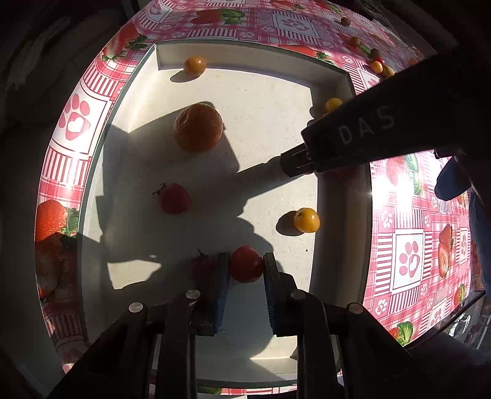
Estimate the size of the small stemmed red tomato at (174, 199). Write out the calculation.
True span ~ 2.2 cm
Endpoints: (171, 182), (177, 214)
Span in the image = sqrt((177 - 171)**2 + (214 - 182)**2) = 33 px
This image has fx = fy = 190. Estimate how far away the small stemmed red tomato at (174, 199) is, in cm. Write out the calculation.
Depth = focal length * true span / span in the image = 190 * 2.2 / 33 = 12.7 cm
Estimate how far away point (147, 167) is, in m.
0.14
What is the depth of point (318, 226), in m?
0.13
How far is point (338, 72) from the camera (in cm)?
14.6
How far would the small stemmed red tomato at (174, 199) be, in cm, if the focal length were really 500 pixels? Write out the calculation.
Depth = focal length * true span / span in the image = 500 * 2.2 / 33 = 33.3 cm
